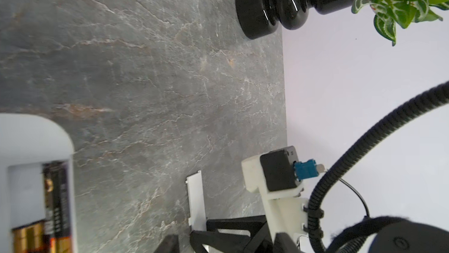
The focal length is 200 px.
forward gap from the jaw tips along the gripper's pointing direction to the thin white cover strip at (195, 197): 118 mm
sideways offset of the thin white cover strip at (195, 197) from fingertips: left 32 mm
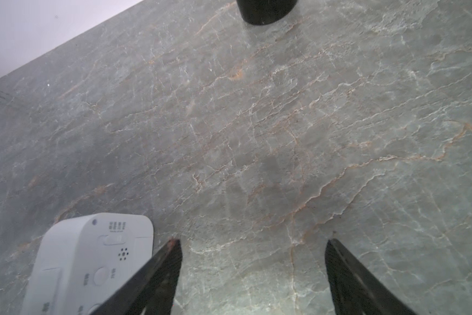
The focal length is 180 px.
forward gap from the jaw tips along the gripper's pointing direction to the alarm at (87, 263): 24 mm
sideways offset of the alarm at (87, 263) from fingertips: left 125 mm
